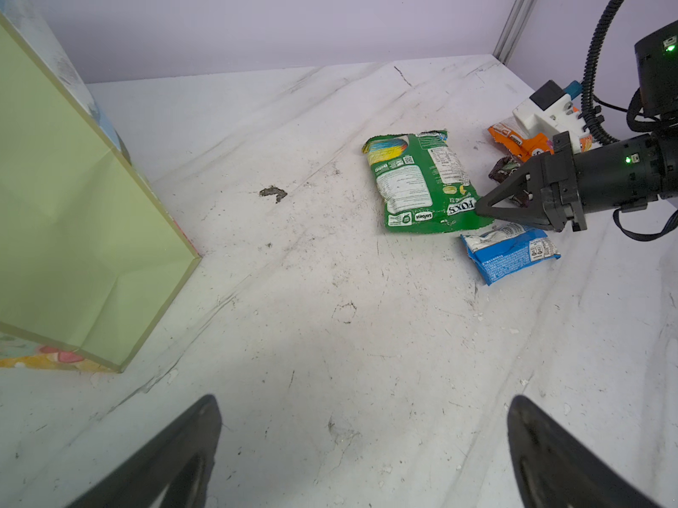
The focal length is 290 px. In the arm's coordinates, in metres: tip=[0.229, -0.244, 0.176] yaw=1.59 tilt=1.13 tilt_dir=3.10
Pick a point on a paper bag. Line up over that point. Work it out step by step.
Paper bag: at (54, 197)
Going straight down, the gripper lands at: (334, 456)
Error right in the image ≈ -0.166 m
Error up in the image ≈ 0.099 m
Image right, in the arm's axes = (cos(yaw), sin(yaw)) = (cos(1.59), sin(1.59)) = (-0.019, 1.000)
Image up, in the arm's axes = (-sin(yaw), cos(yaw)) = (-1.000, -0.019)
Move = error right × image right + error up × image up = -0.166 × (-0.019, 1.000) + 0.099 × (-1.000, -0.019) = (-0.096, -0.168) m
Goal = tip + move = (0.229, -0.244) + (-0.096, -0.168) = (0.133, -0.412) m
Distance to move = √((-0.096)² + (-0.168)²) = 0.193 m
Lined up before moving (within 0.02 m)? 0.193 ≥ 0.02, so no
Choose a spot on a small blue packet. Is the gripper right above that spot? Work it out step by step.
Small blue packet: at (510, 252)
Going straight down, the gripper lands at: (334, 456)
Error right in the image ≈ 0.187 m
Error up in the image ≈ 0.177 m
Image right, in the arm's axes = (cos(yaw), sin(yaw)) = (cos(1.59), sin(1.59)) = (-0.019, 1.000)
Image up, in the arm's axes = (-sin(yaw), cos(yaw)) = (-1.000, -0.019)
Move = error right × image right + error up × image up = 0.187 × (-0.019, 1.000) + 0.177 × (-1.000, -0.019) = (-0.181, 0.184) m
Goal = tip + move = (0.229, -0.244) + (-0.181, 0.184) = (0.048, -0.060) m
Distance to move = √((-0.181)² + 0.184²) = 0.258 m
Lined up (within 0.02 m)? 0.258 ≥ 0.02, so no
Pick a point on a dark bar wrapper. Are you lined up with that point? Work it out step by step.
Dark bar wrapper: at (503, 166)
Going straight down, the gripper lands at: (334, 456)
Error right in the image ≈ 0.213 m
Error up in the image ≈ 0.311 m
Image right, in the arm's axes = (cos(yaw), sin(yaw)) = (cos(1.59), sin(1.59)) = (-0.019, 1.000)
Image up, in the arm's axes = (-sin(yaw), cos(yaw)) = (-1.000, -0.019)
Move = error right × image right + error up × image up = 0.213 × (-0.019, 1.000) + 0.311 × (-1.000, -0.019) = (-0.315, 0.207) m
Goal = tip + move = (0.229, -0.244) + (-0.315, 0.207) = (-0.086, -0.037) m
Distance to move = √((-0.315)² + 0.207²) = 0.377 m
Lined up (within 0.02 m)? 0.377 ≥ 0.02, so no
